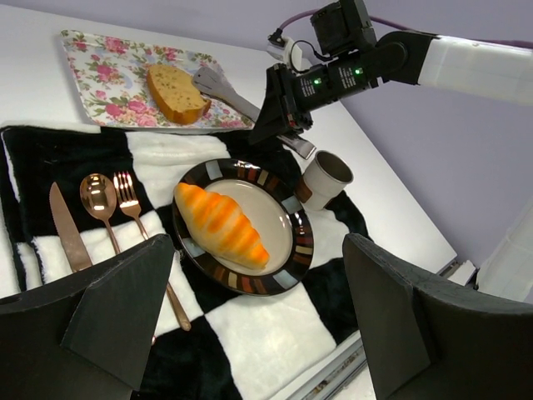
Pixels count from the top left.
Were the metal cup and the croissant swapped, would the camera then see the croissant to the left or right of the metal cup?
right

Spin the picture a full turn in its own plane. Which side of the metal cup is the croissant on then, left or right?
left

